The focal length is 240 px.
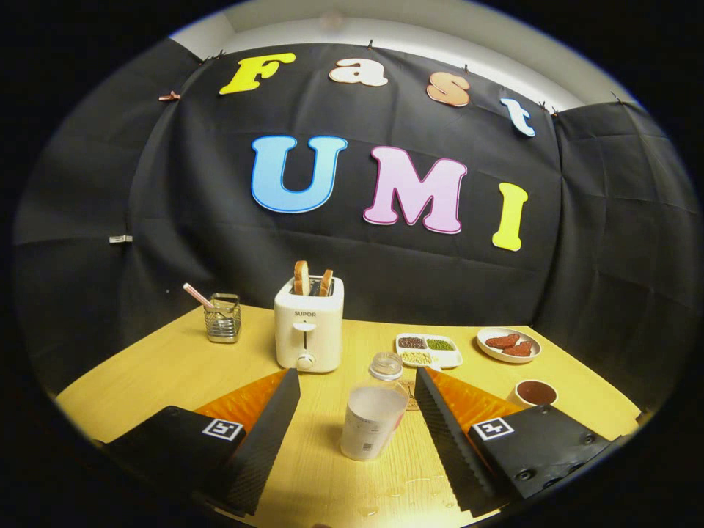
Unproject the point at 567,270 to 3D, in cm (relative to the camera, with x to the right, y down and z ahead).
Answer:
(101.1, 2.2, 78.8)

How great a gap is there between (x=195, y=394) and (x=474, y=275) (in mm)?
899

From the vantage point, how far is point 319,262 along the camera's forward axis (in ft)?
2.44

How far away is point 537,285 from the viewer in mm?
858

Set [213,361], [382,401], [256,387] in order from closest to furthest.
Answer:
[256,387], [382,401], [213,361]

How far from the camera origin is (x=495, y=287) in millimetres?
816

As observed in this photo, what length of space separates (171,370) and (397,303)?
0.69m

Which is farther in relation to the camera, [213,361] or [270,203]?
[270,203]

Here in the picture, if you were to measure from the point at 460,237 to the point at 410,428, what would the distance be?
0.70 meters

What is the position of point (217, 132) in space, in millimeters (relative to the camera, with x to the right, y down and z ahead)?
(-509, -569, 663)

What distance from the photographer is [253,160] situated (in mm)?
691

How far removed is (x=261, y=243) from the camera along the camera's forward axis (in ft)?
2.35

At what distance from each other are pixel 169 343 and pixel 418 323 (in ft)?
2.49

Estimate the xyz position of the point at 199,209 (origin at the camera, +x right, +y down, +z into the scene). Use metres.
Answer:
(-0.521, -0.218, 0.681)

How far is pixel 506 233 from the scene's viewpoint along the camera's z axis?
792mm

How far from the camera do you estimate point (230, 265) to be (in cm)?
71.6

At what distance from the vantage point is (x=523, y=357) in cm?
43.1

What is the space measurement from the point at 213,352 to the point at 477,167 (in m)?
1.05

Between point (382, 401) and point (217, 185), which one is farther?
point (217, 185)

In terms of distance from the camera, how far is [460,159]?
74.2 centimetres

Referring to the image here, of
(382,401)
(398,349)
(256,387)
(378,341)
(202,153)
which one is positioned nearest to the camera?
(256,387)

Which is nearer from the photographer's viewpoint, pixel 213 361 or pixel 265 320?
pixel 213 361

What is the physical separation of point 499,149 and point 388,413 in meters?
1.08
